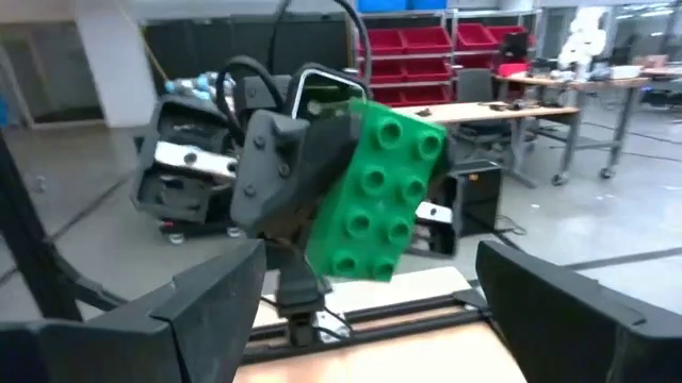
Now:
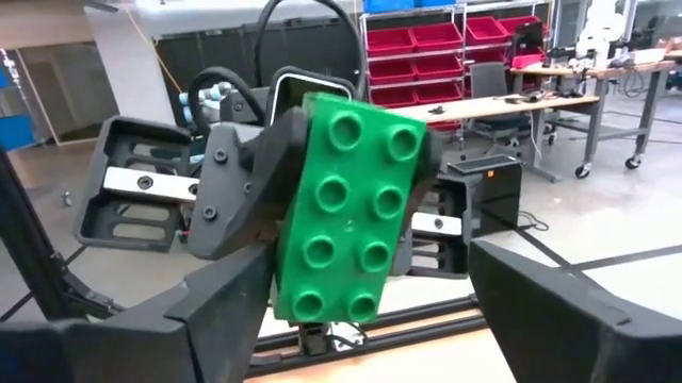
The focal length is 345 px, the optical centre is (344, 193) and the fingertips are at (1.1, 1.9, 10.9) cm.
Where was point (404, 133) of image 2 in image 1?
[431, 138]
